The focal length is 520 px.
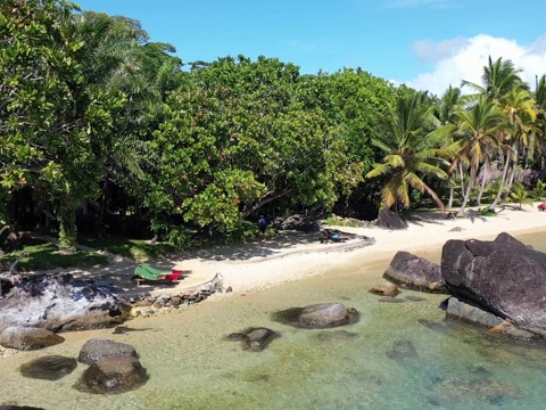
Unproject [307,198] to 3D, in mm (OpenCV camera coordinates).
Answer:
(1785, -321, 26508)

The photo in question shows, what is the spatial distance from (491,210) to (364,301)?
84.2 feet

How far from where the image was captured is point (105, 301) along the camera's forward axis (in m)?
17.0

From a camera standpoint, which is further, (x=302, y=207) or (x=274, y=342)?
(x=302, y=207)

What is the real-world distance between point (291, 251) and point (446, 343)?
12136mm

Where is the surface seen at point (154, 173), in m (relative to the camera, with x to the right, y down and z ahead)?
(-5.32, -1.40, 23.52)

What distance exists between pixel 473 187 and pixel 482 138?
15.0m

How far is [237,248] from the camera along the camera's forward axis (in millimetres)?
26519

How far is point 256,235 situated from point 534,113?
24.4 m

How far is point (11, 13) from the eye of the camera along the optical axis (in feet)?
50.5

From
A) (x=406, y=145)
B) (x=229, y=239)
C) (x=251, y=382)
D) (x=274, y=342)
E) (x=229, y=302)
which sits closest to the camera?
(x=251, y=382)

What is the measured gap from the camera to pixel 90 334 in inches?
631

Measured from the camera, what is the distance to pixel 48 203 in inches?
1003

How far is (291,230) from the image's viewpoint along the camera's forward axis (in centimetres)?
3282

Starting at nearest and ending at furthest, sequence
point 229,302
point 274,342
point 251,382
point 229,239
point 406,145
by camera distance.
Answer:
point 251,382 < point 274,342 < point 229,302 < point 229,239 < point 406,145

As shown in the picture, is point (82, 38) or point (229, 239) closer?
point (82, 38)

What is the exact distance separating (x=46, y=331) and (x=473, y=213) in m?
33.3

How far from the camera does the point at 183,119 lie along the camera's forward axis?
22.5m

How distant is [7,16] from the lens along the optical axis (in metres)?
15.3

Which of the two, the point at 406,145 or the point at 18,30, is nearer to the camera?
the point at 18,30

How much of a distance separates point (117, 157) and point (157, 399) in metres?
11.1

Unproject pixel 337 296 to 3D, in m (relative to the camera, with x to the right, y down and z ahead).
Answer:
(2.53, 3.59, 20.25)

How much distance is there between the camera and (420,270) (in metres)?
21.5
